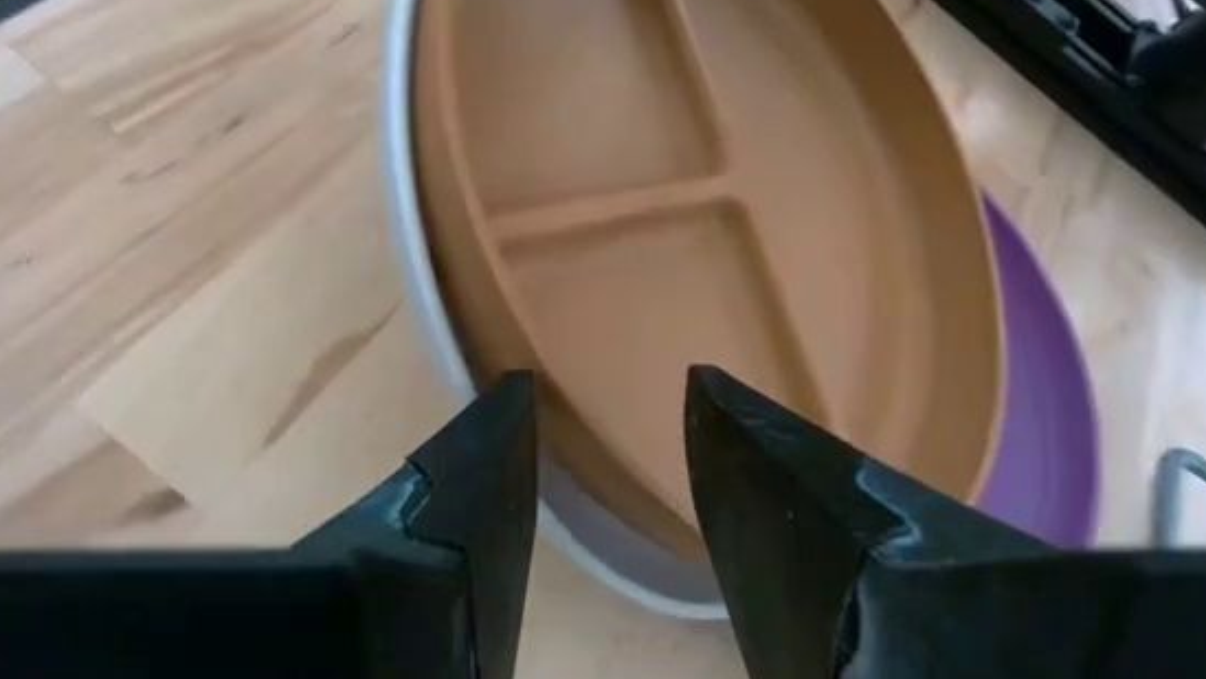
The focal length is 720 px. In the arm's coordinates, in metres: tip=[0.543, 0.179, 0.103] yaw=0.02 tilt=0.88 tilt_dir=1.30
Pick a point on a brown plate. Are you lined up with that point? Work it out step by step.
Brown plate: at (704, 203)
Where the gripper would land if lowered straight down: (589, 422)
Error right in the picture ≈ 0.038 m
Error up in the picture ≈ 0.061 m
Picture right, in the arm's axes = (cos(yaw), sin(yaw)) = (cos(0.02), sin(0.02)) = (1.000, 0.020)
Picture up, in the arm's axes = (-sin(yaw), cos(yaw)) = (-0.020, 1.000)
Move = error right × picture right + error up × picture up = 0.038 × (1.000, 0.020) + 0.061 × (-0.020, 1.000) = (0.037, 0.062) m
New position = tip + move = (0.543, 0.179) + (0.037, 0.062) = (0.580, 0.241) m
Length of the move = √(0.037² + 0.062²) = 0.072 m
Lined up (within 0.02 m)? 0.072 ≥ 0.02, so no
